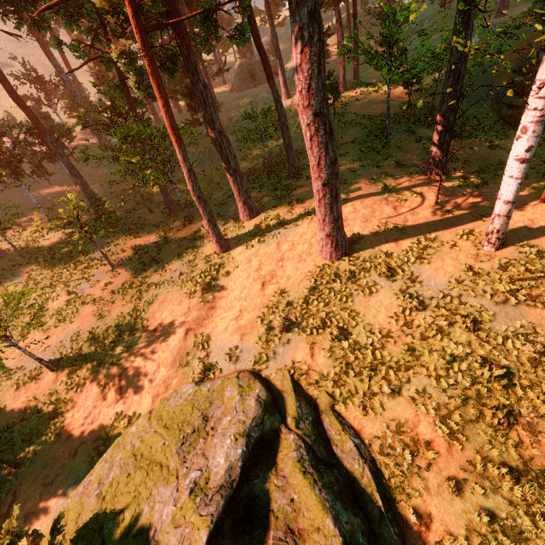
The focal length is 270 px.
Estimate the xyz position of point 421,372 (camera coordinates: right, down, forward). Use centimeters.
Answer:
(479, 322, 878)

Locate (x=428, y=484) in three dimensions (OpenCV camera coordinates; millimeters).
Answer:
(3860, 5248, 6730)

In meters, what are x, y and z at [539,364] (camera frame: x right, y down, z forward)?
(8.09, 2.80, 8.26)

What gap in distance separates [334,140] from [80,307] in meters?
16.7

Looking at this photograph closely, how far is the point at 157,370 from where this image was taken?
39.0ft

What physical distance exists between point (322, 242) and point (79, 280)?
16.9 m

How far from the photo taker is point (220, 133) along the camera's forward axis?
48.3 ft

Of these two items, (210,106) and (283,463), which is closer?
(283,463)

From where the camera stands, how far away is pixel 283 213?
1705cm

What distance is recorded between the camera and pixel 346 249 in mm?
13031

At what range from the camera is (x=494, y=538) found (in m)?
5.81

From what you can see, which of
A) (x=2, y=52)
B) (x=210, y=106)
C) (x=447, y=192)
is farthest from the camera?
(x=2, y=52)

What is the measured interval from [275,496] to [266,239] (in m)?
11.9

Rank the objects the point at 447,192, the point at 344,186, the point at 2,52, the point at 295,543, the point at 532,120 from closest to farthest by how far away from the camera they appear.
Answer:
the point at 295,543
the point at 532,120
the point at 447,192
the point at 344,186
the point at 2,52

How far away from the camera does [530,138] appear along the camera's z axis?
857cm

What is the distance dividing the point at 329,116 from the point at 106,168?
3648cm

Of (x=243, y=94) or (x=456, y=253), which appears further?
(x=243, y=94)

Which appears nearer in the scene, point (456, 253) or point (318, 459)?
point (318, 459)

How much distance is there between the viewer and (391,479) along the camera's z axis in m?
6.97

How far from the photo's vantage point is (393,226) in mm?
13750

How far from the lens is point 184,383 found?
1128 centimetres

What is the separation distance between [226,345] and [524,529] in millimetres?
9637

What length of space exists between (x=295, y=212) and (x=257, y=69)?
45.6 m
